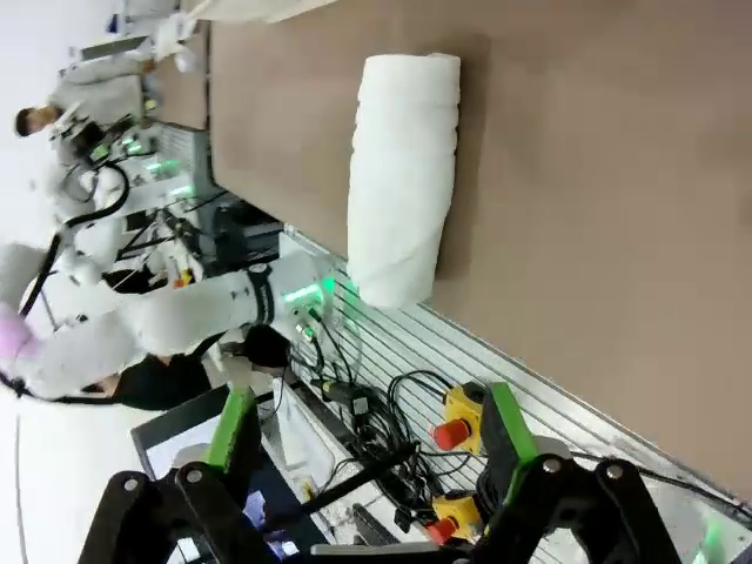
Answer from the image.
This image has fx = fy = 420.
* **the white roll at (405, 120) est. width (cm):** 8.4
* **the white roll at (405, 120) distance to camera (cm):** 30.0
